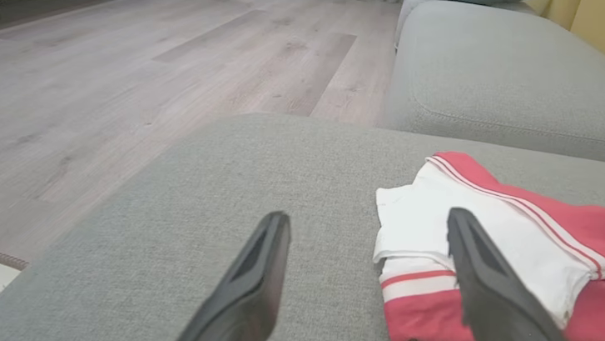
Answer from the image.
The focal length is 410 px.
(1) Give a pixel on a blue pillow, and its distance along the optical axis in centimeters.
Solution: I can't see the blue pillow here.
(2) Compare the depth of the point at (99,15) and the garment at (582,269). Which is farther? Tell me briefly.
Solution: The point at (99,15) sits farther back.
